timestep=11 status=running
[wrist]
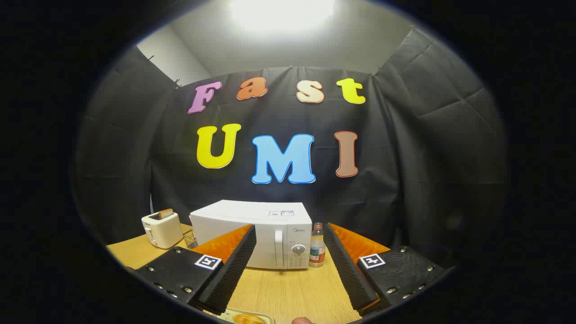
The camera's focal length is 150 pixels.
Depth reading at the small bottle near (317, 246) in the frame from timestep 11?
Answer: 15.8 inches.
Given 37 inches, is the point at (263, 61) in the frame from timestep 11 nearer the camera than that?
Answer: No.
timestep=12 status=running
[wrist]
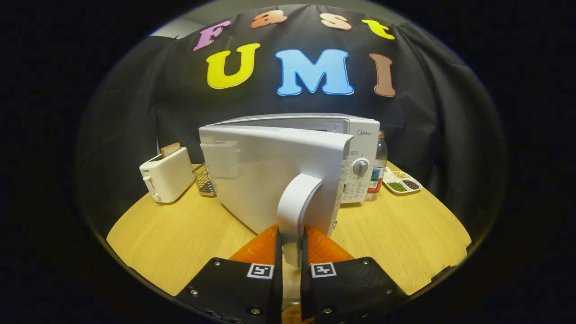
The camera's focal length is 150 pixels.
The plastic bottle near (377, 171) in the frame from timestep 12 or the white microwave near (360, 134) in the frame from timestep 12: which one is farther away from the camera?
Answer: The plastic bottle.
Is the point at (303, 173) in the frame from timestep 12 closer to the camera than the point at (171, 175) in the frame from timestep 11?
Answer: Yes.
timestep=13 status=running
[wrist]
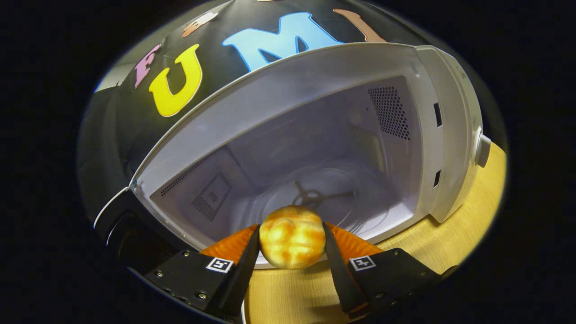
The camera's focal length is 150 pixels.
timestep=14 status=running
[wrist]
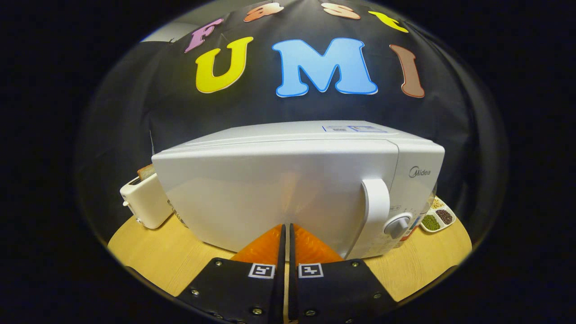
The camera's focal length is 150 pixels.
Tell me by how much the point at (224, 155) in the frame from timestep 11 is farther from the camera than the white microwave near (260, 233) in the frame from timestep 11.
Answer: 16.9 inches.
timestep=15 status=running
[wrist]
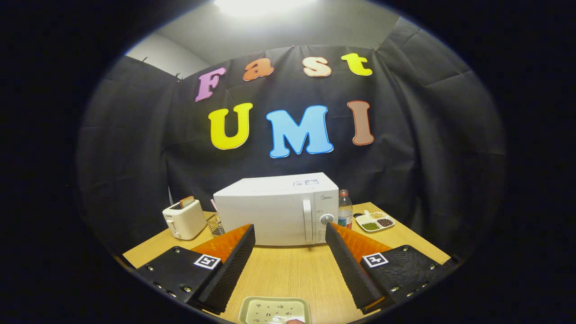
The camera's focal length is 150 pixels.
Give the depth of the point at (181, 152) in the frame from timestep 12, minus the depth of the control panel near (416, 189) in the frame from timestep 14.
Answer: 13.2 inches.
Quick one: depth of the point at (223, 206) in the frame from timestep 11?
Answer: 20.3 inches.
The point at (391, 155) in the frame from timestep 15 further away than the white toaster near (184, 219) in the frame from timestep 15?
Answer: Yes.
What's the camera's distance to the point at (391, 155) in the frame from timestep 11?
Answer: 28.2 inches.
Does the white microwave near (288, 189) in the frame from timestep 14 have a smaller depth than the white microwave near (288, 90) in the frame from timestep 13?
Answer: No.
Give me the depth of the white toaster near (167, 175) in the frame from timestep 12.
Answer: 14.0 inches.
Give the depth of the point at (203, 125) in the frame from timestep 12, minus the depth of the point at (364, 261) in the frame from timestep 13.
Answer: 23.6 inches.
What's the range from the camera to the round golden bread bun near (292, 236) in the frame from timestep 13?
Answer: 4.2 inches.
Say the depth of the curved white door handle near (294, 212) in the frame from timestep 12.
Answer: 4.1 inches.
